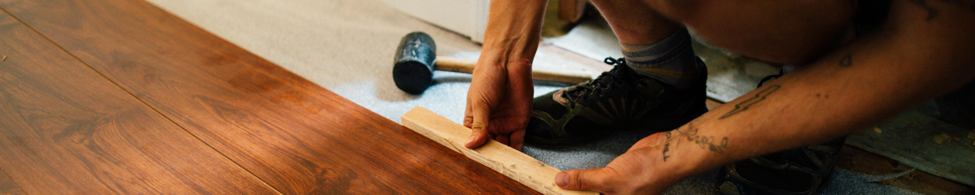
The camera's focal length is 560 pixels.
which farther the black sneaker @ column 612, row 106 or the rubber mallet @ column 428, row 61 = rubber mallet
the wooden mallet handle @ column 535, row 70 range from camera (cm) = 92.0
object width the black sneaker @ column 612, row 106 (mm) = 95
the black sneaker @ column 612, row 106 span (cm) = 24.0
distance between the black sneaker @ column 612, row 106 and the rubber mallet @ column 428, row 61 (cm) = 31.6
